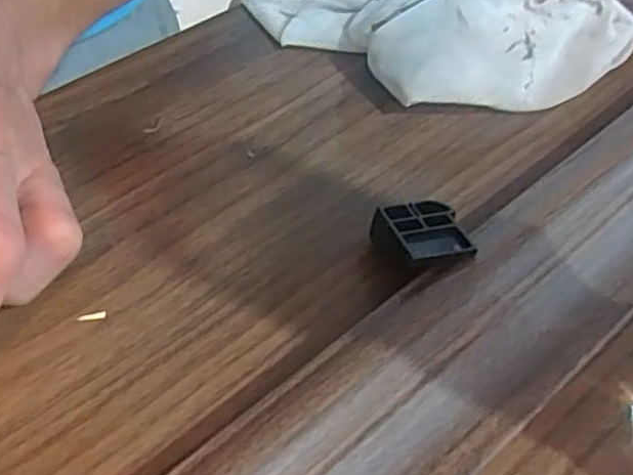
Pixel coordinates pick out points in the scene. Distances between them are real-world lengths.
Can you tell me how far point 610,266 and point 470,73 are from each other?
0.09m

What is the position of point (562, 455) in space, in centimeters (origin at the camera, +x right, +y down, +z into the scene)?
(6.1, 5.7, 17.3)

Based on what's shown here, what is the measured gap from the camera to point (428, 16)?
26.8 cm

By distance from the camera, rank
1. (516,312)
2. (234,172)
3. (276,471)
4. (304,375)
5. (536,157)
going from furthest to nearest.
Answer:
(536,157)
(234,172)
(516,312)
(304,375)
(276,471)

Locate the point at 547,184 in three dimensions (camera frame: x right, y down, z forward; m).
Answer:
(0.071, -0.015, 0.230)

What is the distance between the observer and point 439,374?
17.4 centimetres

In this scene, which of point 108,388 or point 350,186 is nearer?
point 108,388

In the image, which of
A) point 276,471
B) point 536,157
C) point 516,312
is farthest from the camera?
point 536,157

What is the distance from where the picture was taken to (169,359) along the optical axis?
6.70 inches

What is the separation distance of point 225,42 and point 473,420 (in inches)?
7.45

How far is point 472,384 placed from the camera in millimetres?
176

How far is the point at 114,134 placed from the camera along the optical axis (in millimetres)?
232

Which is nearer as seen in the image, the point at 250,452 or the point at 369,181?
the point at 250,452

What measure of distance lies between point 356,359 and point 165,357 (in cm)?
5.2

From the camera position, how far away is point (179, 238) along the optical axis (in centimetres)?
20.2

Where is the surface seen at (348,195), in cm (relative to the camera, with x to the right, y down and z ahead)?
(0.9, -1.3, 22.8)

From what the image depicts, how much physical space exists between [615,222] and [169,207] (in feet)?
0.46

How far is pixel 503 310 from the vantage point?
191mm

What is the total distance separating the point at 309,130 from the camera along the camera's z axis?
24.8 cm

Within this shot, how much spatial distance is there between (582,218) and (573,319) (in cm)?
3.7

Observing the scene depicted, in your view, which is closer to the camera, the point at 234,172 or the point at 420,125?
the point at 234,172

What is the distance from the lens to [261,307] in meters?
0.19
